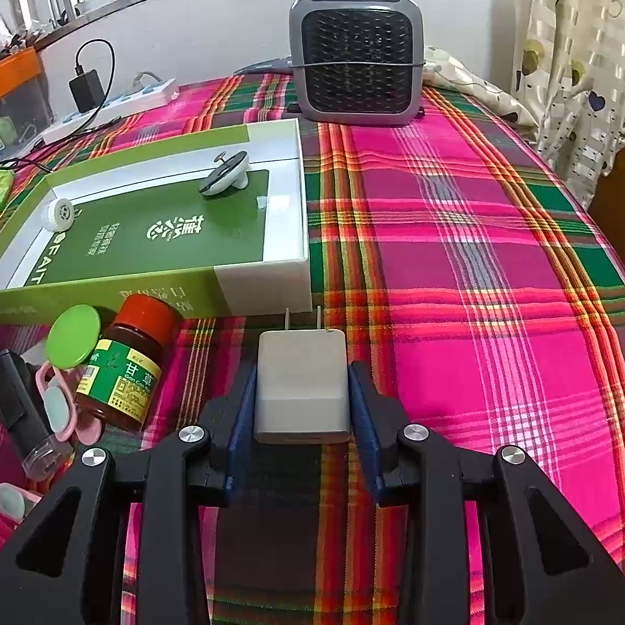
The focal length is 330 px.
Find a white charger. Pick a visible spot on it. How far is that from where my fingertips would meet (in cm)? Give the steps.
Where the fingertips would meet: pixel (301, 379), depth: about 12.9 cm
White charger: pixel (302, 374), depth: about 11.0 cm
Ahead = object depth - fingertip depth = 11.0 - 12.9 = -1.9 cm
Right of the fingertips: about 0.0 cm
Down from the fingertips: about -0.7 cm
Distance = sqrt(ahead^2 + right^2 + down^2) = sqrt((-1.9)^2 + 0.0^2 + (-0.7)^2) = 2.0 cm
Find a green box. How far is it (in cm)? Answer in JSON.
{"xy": [234, 253], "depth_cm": 18.0}
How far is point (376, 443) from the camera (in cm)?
7.4
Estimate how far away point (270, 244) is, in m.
0.182
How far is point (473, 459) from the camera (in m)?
0.070
